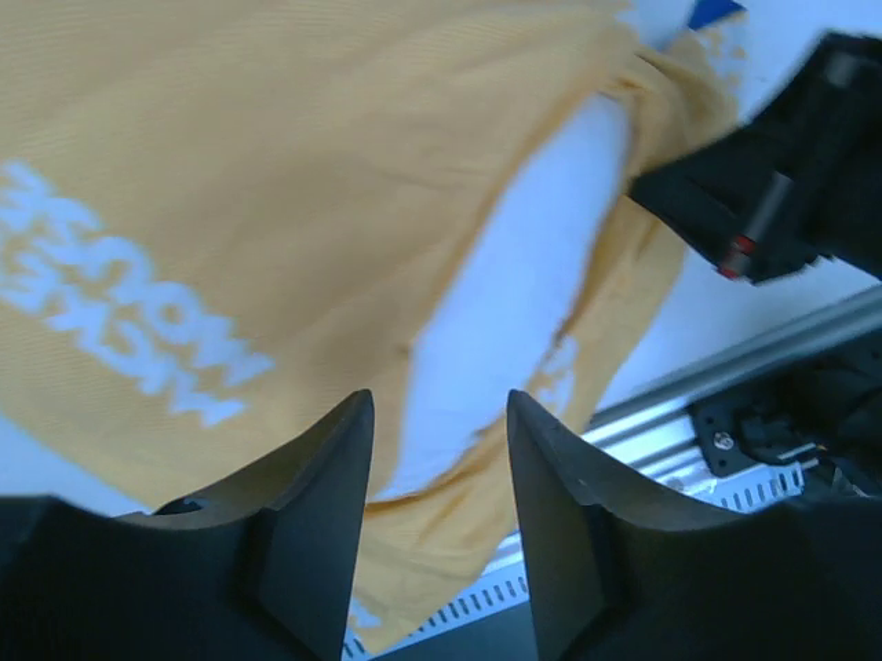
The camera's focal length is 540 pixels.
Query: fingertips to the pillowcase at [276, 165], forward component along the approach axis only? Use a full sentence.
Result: Looking down the gripper's axis, the fingertips are behind the pillowcase at [276, 165] by 12.3 cm.
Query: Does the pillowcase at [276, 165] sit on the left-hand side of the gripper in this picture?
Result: yes
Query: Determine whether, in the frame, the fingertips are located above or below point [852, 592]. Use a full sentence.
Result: The fingertips appear above point [852, 592] in the frame.
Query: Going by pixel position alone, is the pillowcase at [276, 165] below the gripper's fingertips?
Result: No.
